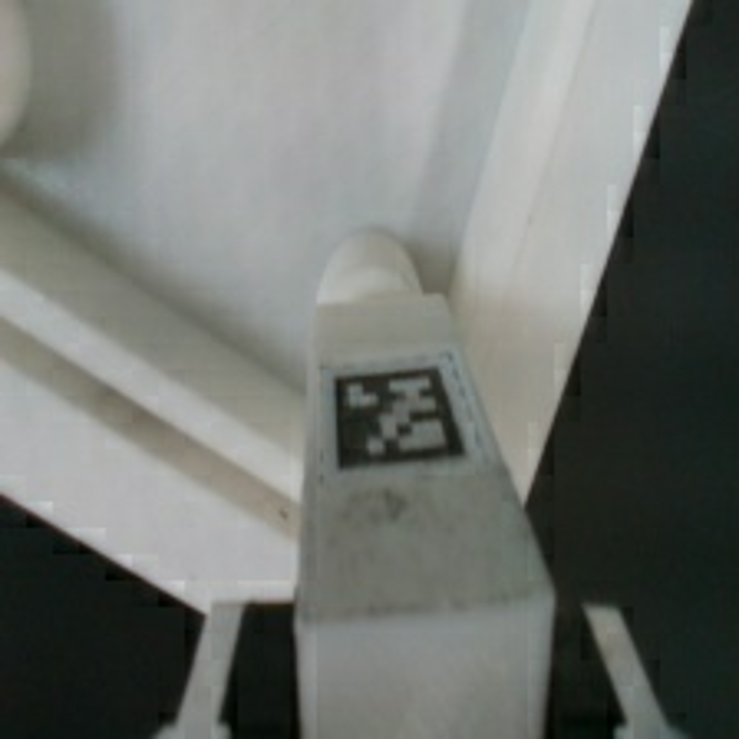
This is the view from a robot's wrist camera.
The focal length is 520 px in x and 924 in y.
estimated depth of the surface at <635, 539> ... 17.6 centimetres
estimated 3D distance, the surface at <103, 219> to the surface at <110, 522> ... 4.6 centimetres
the surface at <684, 674> depth from viewpoint ... 18.9 centimetres
viewer distance to the surface at <219, 423> ... 12.9 centimetres
distance camera to the surface at <110, 522> ... 13.3 centimetres
depth at the surface at <173, 562> ... 13.7 centimetres
